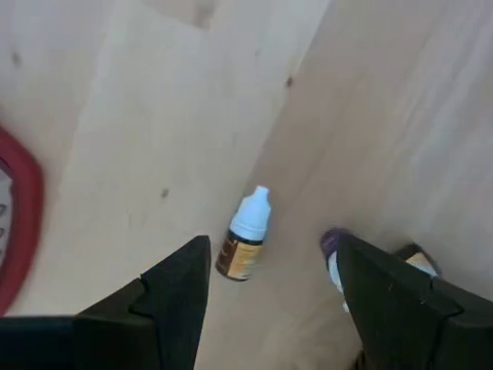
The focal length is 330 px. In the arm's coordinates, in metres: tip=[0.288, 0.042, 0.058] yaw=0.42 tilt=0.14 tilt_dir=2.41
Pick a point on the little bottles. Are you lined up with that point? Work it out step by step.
Little bottles: at (243, 239)
Spot straight below the gripper: (269, 207)
Error right in the picture ≈ -0.012 m
Error up in the picture ≈ -0.015 m
Picture right, in the arm's axes = (cos(yaw), sin(yaw)) = (cos(0.42), sin(0.42)) = (0.913, 0.408)
Picture up, in the arm's axes = (-sin(yaw), cos(yaw)) = (-0.408, 0.913)
Move = error right × picture right + error up × picture up = -0.012 × (0.913, 0.408) + (-0.015) × (-0.408, 0.913) = (-0.005, -0.019) m
New position = tip + move = (0.288, 0.042) + (-0.005, -0.019) = (0.283, 0.023) m
Distance to move = √((-0.005)² + (-0.019)²) = 0.01965 m
Lined up (within 0.02 m)? 0.01965 < 0.02, so yes
